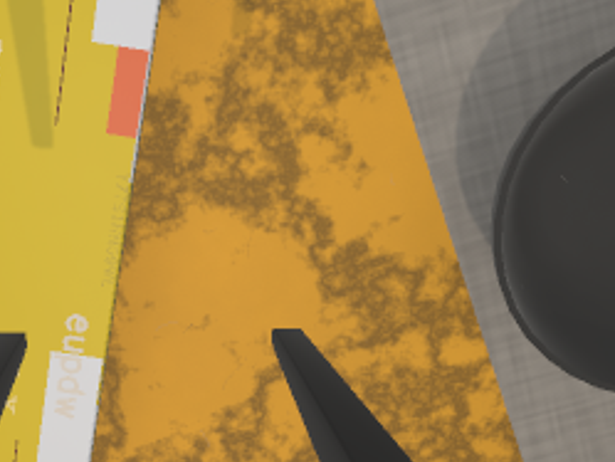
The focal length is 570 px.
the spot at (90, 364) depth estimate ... 8 inches
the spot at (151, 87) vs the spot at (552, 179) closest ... The spot at (151, 87)
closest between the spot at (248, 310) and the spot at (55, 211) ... The spot at (55, 211)
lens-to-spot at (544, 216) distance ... 12 inches
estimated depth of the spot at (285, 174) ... 10 inches
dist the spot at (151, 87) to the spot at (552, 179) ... 7 inches
